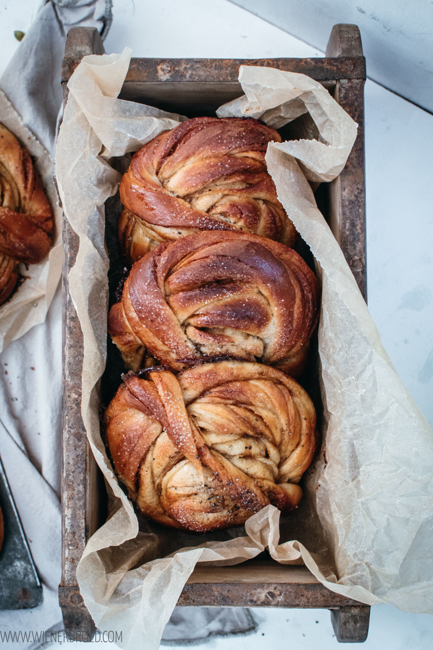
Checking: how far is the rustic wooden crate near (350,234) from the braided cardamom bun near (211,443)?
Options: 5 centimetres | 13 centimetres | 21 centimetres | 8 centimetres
13 centimetres
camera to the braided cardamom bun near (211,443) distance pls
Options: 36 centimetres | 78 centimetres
36 centimetres
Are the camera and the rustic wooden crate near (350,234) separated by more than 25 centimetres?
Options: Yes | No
Yes
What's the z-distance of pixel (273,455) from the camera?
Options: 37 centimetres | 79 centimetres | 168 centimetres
37 centimetres
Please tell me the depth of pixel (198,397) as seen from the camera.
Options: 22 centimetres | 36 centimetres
36 centimetres
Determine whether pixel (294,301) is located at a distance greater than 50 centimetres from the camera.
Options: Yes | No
No
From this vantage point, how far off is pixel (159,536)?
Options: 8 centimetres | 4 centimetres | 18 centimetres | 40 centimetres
40 centimetres
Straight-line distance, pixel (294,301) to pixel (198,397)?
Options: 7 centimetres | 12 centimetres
7 centimetres
